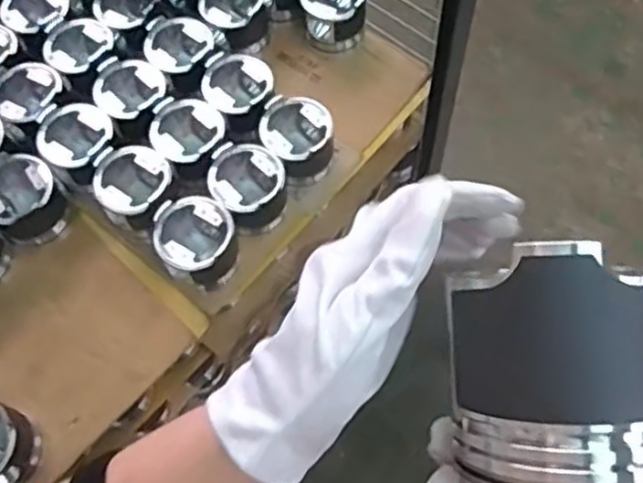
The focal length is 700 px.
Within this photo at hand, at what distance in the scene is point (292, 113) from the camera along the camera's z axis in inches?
39.13

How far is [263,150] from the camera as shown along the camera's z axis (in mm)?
955

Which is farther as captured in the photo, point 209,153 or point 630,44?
point 630,44

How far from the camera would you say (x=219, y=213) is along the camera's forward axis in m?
0.920

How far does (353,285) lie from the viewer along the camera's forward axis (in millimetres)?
288

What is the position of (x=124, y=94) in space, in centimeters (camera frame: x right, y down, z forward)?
(-28.8, -21.6, 103.2)

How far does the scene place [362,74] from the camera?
110.2 cm

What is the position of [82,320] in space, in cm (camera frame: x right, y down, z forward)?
(-32.1, 10.5, 97.4)

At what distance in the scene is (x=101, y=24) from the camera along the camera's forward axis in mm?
1071

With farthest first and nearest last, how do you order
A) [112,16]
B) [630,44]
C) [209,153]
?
[630,44]
[112,16]
[209,153]

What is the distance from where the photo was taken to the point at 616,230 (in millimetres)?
1549

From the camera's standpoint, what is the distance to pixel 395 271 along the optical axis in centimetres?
27.7

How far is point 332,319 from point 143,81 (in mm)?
817

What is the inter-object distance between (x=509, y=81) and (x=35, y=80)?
43.81 inches

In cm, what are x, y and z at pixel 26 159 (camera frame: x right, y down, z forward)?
(-39.7, -11.2, 96.0)

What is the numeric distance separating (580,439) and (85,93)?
0.882 m

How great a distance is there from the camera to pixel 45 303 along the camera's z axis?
0.979m

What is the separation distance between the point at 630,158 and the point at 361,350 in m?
1.583

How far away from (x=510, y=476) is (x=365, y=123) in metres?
0.831

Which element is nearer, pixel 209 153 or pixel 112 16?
pixel 209 153

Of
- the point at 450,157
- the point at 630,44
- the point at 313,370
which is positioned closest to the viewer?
the point at 313,370

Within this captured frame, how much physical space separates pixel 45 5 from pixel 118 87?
0.203 metres

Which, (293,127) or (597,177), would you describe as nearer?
(293,127)
